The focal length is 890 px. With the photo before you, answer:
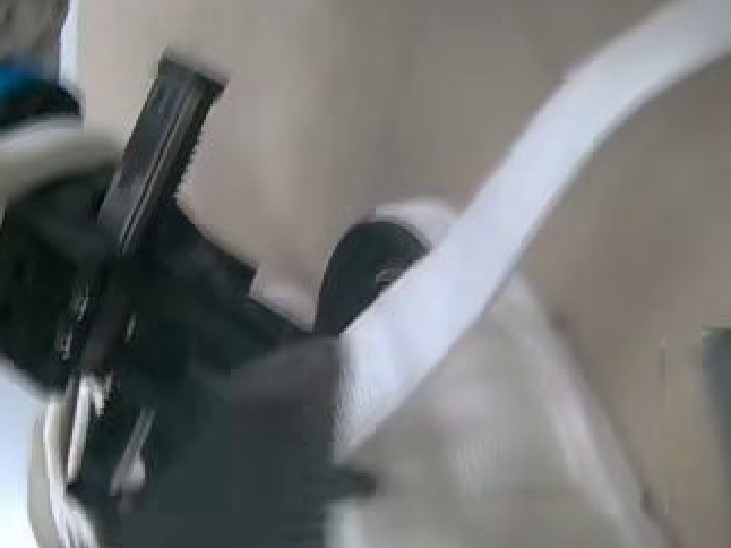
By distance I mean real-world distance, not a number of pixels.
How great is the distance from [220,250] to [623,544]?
128 mm

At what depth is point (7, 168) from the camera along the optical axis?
0.20m

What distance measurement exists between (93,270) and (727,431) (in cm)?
14.6

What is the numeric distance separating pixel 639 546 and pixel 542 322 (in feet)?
0.17

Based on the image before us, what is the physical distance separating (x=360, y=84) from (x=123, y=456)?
0.422 feet

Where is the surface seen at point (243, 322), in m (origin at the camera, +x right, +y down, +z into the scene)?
(-0.028, 0.011, 0.210)

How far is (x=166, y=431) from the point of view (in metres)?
0.21

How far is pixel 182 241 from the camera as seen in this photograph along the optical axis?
0.744 ft

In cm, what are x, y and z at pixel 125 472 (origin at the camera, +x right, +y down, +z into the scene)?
(-5.9, 4.9, 22.3)

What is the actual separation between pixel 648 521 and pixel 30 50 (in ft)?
0.74

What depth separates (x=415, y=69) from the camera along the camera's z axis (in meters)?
0.25

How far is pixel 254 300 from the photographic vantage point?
0.22 metres

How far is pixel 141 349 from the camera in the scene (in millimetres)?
213

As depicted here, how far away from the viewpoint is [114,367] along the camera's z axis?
0.698ft

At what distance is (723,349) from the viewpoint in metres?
0.10

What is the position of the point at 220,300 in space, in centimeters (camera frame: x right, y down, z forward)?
(-3.3, 0.6, 21.1)

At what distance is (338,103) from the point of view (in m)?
0.29
